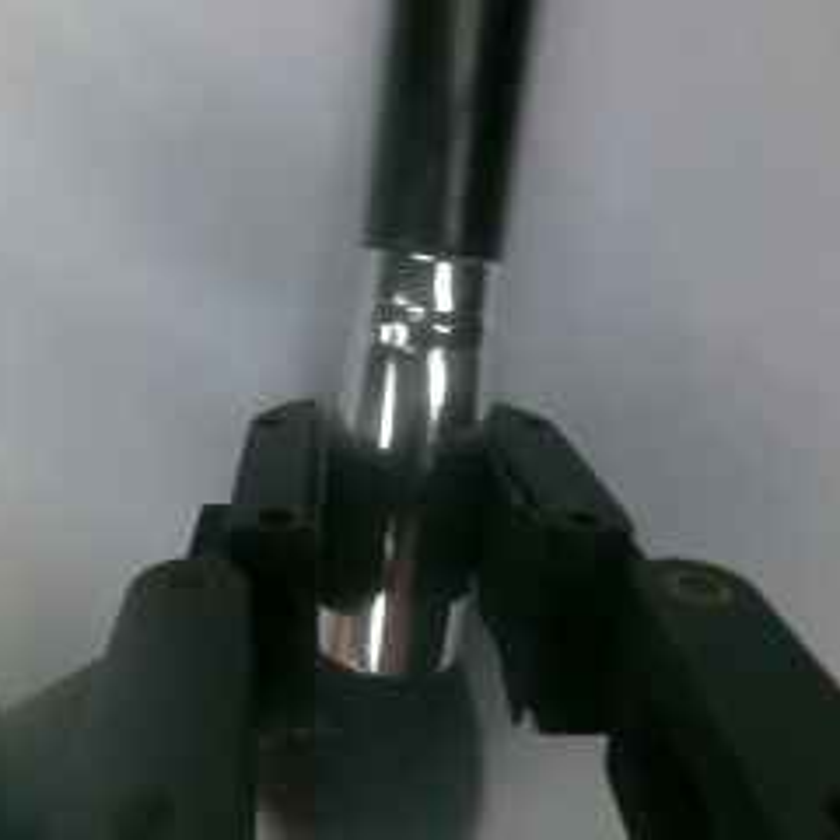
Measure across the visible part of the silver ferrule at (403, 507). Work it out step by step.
Real span: about 4.5 cm
Edges: (388, 675), (427, 257)
Apparent span = sqrt((427 - 388)^2 + (675 - 257)^2) = 420 px
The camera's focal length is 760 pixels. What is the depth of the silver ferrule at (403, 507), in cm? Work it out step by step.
Depth = focal length * real span / apparent span = 760 * 4.5 / 420 = 8.1 cm
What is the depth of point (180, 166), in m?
0.098
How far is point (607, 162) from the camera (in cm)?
9.6
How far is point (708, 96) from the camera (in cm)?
9.4
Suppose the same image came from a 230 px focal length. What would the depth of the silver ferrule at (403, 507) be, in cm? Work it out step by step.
Depth = focal length * real span / apparent span = 230 * 4.5 / 420 = 2.5 cm
